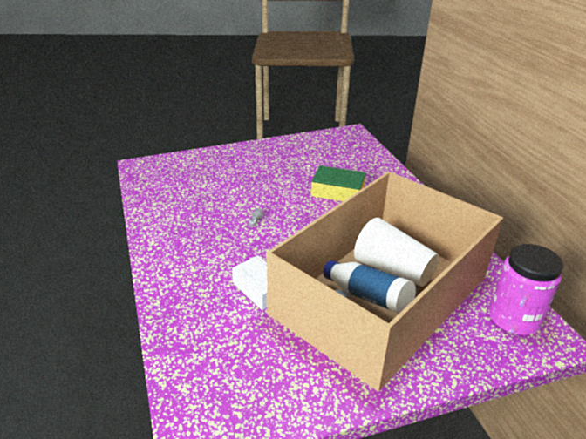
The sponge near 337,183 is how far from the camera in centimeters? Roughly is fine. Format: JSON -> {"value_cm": 102}
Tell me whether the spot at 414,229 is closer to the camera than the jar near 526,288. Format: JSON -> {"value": false}
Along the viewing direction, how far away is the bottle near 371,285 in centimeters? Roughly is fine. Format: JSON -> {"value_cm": 73}
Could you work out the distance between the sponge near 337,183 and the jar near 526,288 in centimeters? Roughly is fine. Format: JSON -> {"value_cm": 41}
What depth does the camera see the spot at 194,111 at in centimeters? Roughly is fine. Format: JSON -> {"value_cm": 288}
